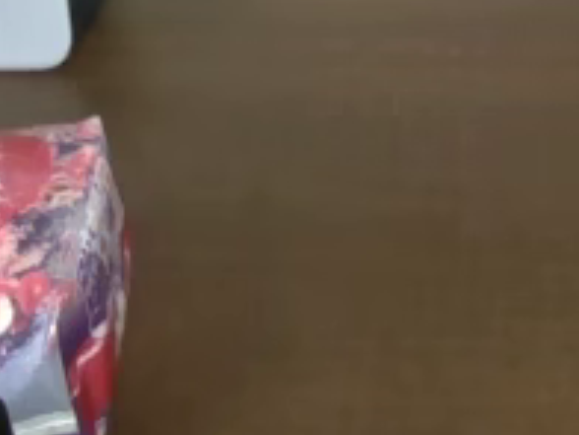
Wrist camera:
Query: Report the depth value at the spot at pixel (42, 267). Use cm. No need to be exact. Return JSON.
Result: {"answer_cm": 31}
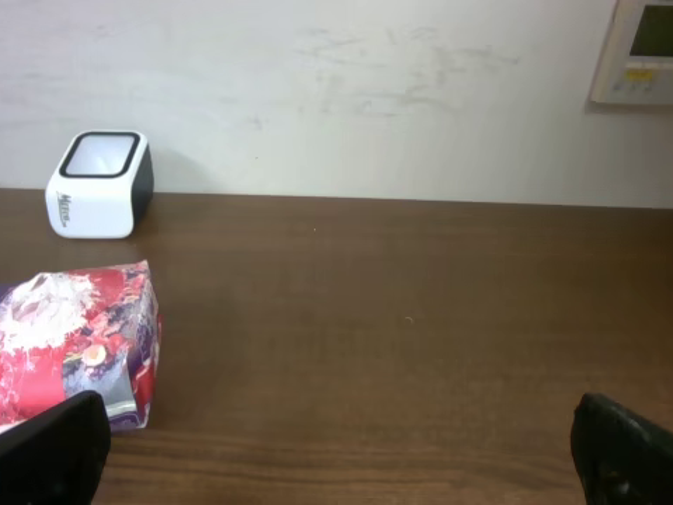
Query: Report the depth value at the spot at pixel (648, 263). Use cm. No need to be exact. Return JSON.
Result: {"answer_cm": 51}
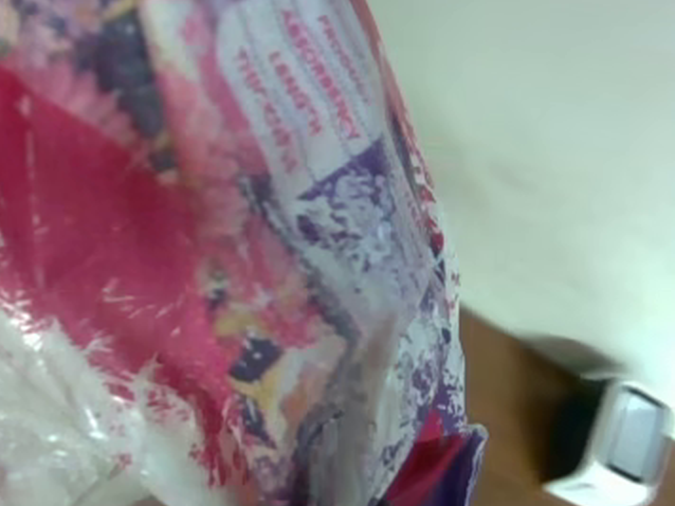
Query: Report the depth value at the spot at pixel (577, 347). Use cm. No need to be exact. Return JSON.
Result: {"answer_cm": 67}
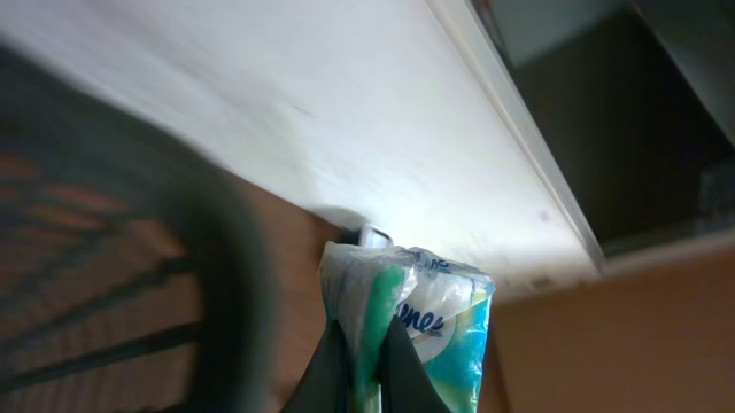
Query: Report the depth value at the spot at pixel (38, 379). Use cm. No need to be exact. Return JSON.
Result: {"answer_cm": 31}
